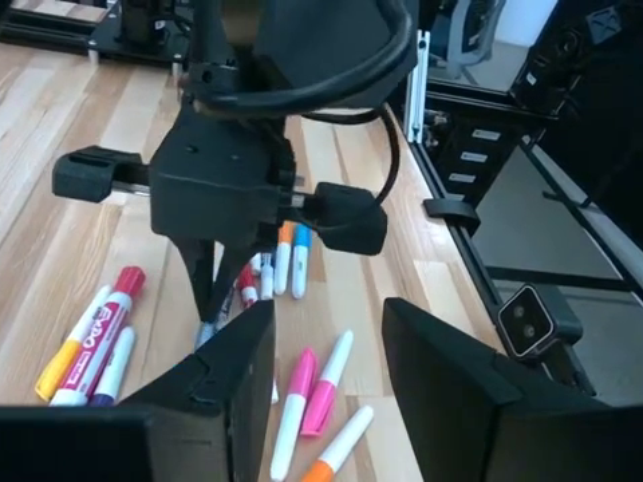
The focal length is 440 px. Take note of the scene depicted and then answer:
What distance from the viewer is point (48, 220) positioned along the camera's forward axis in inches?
13.38

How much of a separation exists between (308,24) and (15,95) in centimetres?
46.3

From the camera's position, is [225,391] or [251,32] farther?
[251,32]

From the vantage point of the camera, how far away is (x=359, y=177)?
19.44 inches

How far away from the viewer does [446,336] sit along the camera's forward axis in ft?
0.275

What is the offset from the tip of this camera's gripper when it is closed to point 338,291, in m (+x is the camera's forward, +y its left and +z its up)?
(0.250, -0.010, -0.021)

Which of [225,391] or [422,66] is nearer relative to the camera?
[225,391]

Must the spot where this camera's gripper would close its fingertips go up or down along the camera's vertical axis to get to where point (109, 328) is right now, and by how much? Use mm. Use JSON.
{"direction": "down", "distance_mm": 36}

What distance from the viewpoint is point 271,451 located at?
252 mm

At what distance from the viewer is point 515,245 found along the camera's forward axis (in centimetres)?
195.9

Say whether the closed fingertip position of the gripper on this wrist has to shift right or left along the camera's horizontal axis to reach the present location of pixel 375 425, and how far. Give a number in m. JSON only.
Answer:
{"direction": "right", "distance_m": 0.032}

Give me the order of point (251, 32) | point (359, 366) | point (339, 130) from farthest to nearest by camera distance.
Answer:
point (339, 130)
point (359, 366)
point (251, 32)

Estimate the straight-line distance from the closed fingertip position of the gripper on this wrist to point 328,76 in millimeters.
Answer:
87

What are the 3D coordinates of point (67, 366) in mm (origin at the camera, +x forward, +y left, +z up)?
(249, 153, -75)

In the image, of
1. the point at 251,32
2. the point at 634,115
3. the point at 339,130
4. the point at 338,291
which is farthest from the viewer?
the point at 634,115

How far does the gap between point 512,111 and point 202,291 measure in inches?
24.12

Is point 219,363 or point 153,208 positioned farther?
point 153,208

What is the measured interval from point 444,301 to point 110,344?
265 millimetres

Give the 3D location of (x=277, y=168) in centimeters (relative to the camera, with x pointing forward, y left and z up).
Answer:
(20.0, 2.0, 3.4)

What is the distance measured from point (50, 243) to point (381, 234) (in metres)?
0.257

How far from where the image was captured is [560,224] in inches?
85.85

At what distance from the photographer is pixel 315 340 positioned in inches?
12.54

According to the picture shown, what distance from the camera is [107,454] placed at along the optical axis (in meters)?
0.035

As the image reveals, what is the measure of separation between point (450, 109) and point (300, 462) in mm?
579

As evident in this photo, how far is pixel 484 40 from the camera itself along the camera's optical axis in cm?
199.9

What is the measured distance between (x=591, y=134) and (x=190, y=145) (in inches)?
105.27

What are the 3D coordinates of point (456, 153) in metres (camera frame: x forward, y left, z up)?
(0.721, -0.217, 0.142)
